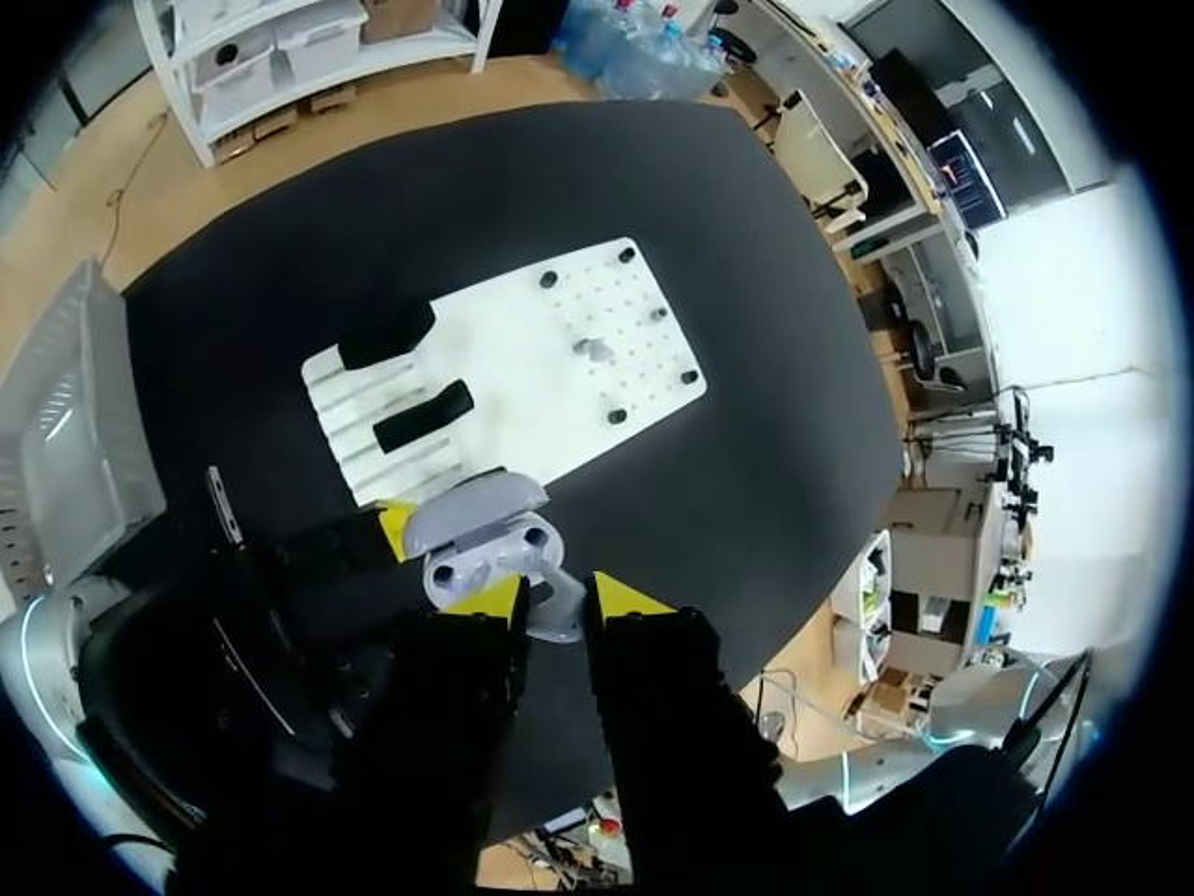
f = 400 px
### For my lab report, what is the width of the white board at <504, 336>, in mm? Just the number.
157

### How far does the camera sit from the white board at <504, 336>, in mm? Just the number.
282

